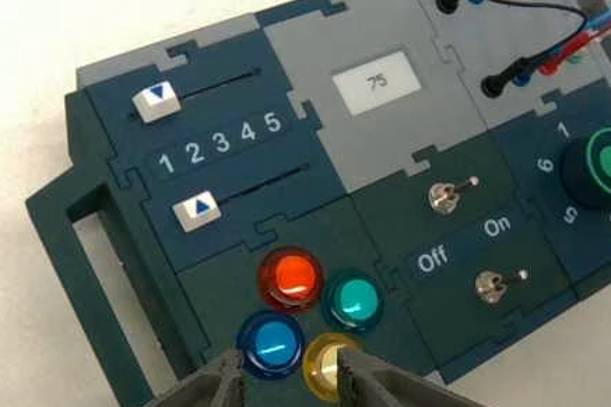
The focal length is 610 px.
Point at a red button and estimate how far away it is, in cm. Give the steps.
Pixel: (291, 273)
Edges: (259, 279), (320, 279)
Apparent size = 320 - 259 = 61 px
Physical size ≈ 3.0 cm
Depth = focal length × physical size / apparent size = 610 × 3.0 / 61 = 30.0 cm
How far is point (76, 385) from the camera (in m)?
0.346
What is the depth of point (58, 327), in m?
0.350
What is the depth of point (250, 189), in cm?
30.2
